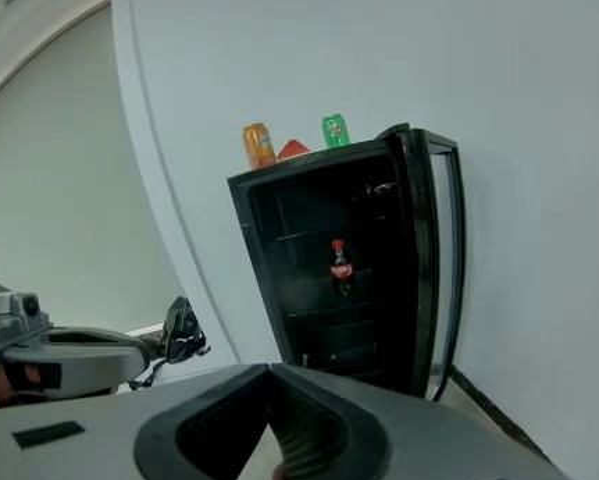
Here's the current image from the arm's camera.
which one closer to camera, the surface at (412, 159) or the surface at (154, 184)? surface at (412, 159)
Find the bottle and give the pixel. (339, 266)
